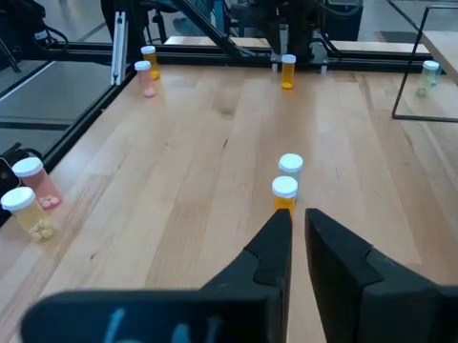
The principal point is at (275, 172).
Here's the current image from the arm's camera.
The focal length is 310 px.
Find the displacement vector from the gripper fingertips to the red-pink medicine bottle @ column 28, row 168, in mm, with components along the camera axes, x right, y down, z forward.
-282, -20, 224
